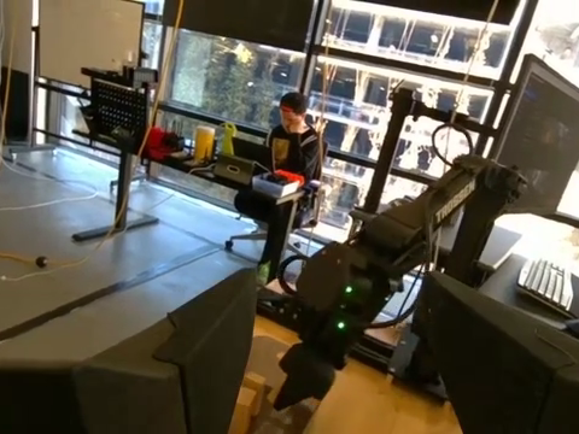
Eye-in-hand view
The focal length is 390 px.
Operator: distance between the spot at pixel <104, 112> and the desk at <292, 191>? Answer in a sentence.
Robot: My estimate is 126 cm.
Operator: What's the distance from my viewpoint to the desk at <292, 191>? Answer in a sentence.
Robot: The camera is 238 cm from the desk at <292, 191>.
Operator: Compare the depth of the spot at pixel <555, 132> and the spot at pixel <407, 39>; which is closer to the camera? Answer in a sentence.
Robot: Pretty sure it's the spot at pixel <555, 132>.
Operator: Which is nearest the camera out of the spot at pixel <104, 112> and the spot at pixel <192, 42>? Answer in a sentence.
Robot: That would be the spot at pixel <104, 112>.
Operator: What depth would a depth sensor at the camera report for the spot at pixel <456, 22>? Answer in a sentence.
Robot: The spot at pixel <456, 22> sits about 306 cm away.
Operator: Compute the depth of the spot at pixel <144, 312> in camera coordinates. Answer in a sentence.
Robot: The camera is 233 cm from the spot at pixel <144, 312>.
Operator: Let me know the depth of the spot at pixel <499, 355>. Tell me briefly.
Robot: About 7 cm.
